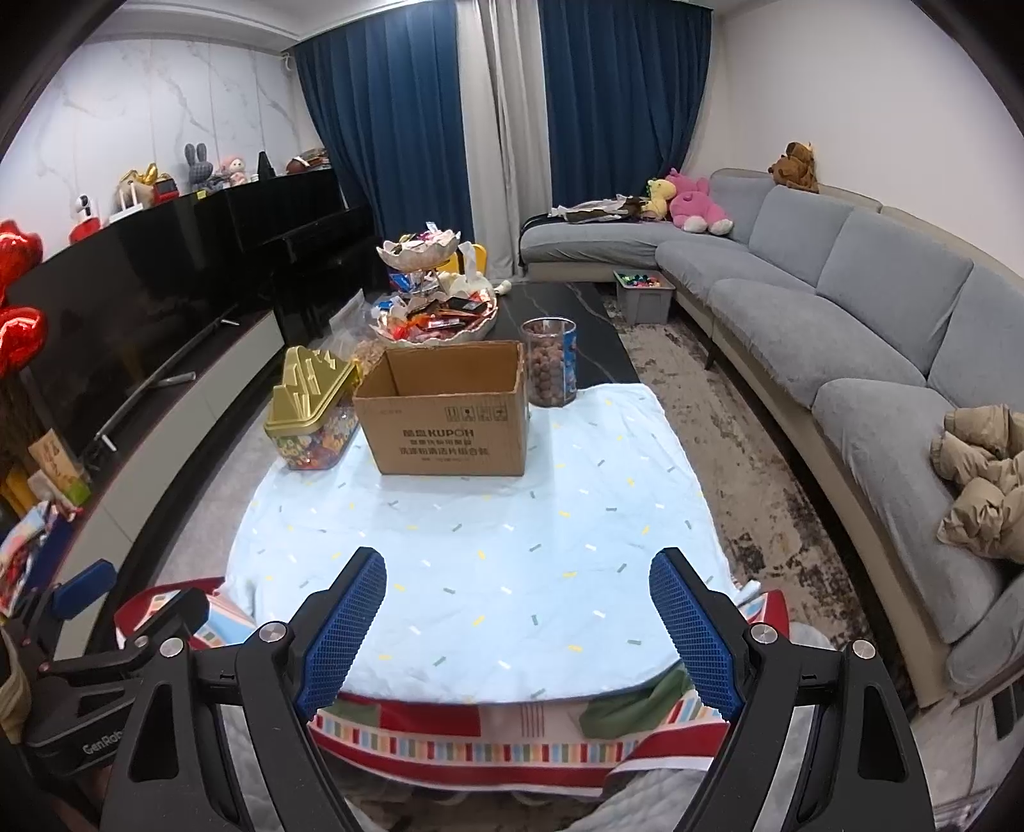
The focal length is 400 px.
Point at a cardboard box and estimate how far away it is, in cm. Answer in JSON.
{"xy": [432, 408], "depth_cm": 51.7}
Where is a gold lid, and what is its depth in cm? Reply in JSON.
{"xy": [314, 377], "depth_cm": 62.0}
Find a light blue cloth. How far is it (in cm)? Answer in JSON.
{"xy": [517, 596], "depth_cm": 43.8}
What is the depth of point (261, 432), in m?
1.495
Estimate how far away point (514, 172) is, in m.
2.295
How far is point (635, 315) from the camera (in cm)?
188.2
